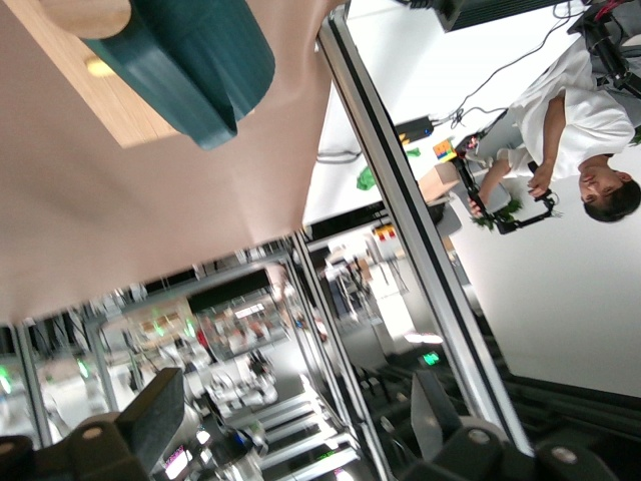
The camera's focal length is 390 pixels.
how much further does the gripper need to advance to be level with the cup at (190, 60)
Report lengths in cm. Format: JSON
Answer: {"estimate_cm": 2.7}
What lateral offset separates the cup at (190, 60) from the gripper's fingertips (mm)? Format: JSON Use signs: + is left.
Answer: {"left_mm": 51}
